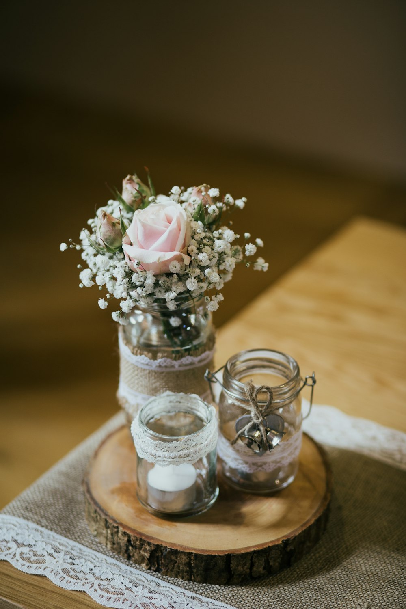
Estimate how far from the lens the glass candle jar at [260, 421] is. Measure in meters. 0.834 meters
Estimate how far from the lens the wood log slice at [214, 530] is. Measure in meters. 0.845 meters
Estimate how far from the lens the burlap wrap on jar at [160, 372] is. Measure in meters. 0.882 meters
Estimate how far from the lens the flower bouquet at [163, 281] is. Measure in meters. 0.808 meters
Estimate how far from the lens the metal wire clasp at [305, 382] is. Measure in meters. 0.853 meters
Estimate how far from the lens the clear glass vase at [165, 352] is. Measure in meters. 0.878 meters
